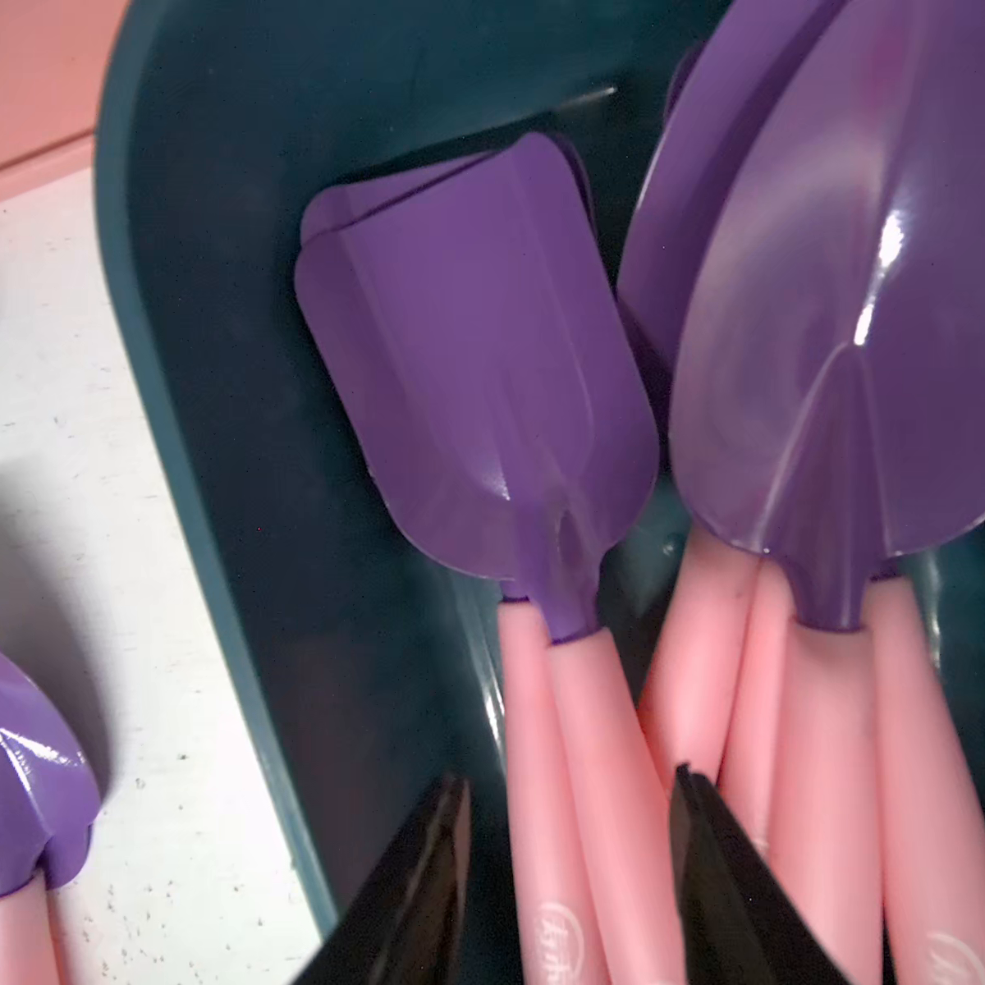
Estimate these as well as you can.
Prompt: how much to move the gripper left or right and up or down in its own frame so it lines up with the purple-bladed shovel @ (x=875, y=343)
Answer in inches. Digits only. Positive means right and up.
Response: (2.1, 2.6)

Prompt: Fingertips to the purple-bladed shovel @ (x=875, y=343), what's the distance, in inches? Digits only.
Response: 3.6

